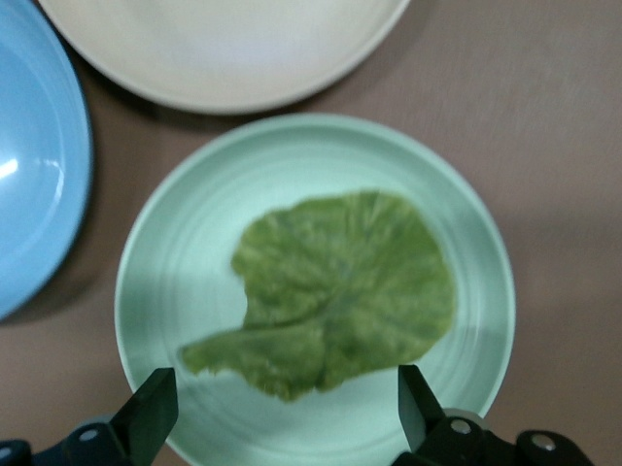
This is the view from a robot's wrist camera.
1. Where in the image do you see the mint plate, and how far from the camera (in centimeters)?
column 155, row 252, 18.6 centimetres
2. Find out if point column 67, row 218 is farther than 31 centimetres from the camera
Answer yes or no.
no
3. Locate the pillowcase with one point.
This photo doesn't show any pillowcase.
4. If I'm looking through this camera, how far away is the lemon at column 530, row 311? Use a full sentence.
I'd need a view that shows the lemon, and this one doesn't.
5. Where in the image do you see the lettuce, and how far from the camera (in centimeters)?
column 340, row 291, 19.5 centimetres
